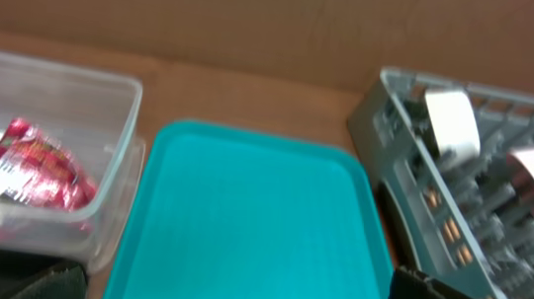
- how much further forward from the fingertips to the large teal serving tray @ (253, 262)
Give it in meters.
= 0.198
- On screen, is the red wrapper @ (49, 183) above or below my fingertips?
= above
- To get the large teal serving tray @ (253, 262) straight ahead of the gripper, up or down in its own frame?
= down
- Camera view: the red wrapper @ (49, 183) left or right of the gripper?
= left
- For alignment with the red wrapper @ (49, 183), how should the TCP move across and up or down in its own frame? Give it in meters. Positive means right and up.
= (-0.192, -0.088)
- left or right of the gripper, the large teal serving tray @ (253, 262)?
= right
